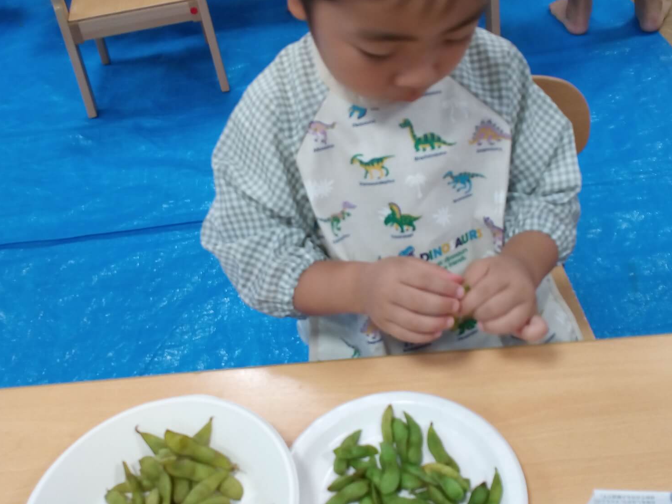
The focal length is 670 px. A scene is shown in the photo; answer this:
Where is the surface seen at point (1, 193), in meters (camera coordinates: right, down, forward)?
(-1.17, -0.20, 2.38)

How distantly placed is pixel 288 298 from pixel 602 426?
0.40 m

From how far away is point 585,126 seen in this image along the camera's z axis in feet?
3.61

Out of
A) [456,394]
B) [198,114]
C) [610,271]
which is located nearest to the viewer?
[456,394]

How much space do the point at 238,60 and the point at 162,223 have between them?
3.38 feet

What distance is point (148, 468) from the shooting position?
0.66m

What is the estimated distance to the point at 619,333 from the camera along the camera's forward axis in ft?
5.57

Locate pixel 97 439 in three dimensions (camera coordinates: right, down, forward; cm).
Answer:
(-24, 19, 69)

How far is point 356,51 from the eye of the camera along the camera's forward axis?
2.25ft

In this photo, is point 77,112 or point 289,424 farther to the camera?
point 77,112

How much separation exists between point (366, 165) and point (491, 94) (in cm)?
20

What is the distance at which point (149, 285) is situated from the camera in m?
1.97

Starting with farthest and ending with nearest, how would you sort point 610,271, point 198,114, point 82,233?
point 198,114
point 82,233
point 610,271

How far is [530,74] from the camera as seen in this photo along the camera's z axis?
93 centimetres

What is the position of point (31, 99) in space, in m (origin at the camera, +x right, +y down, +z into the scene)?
(-1.27, -0.63, 2.81)

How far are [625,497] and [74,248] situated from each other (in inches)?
77.3

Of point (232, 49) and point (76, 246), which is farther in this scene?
point (232, 49)

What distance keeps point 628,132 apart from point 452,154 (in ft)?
4.82

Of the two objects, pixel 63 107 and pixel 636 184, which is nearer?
pixel 636 184

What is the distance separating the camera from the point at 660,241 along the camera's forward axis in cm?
185

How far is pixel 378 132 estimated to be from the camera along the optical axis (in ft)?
2.94

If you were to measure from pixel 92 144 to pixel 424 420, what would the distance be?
2.17 meters

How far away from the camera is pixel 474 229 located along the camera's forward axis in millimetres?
973
